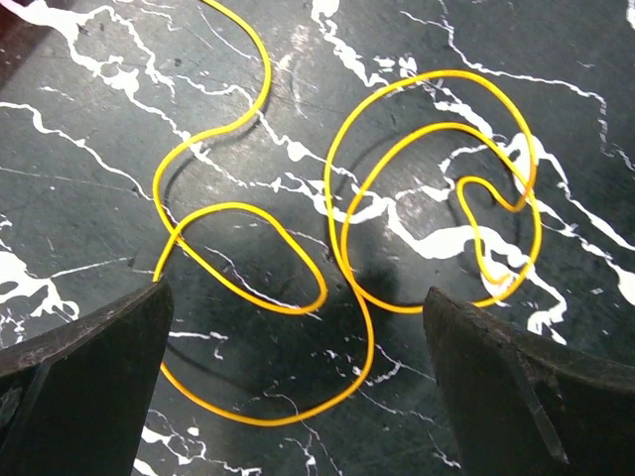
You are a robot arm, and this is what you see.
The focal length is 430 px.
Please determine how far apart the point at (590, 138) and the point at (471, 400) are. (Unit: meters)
0.127

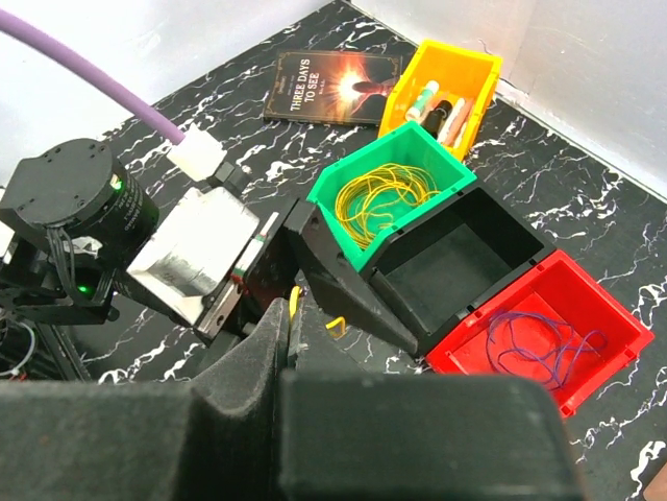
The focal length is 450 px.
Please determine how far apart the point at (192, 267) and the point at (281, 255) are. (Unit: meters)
0.065

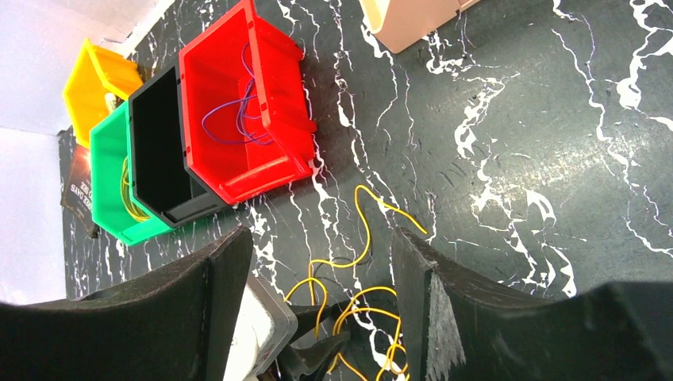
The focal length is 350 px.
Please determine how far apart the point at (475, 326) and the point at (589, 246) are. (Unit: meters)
0.221

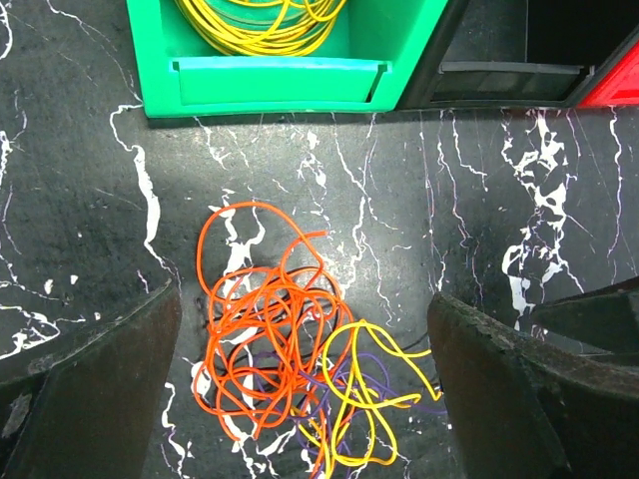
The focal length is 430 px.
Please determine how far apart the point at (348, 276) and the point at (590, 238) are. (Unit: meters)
0.191

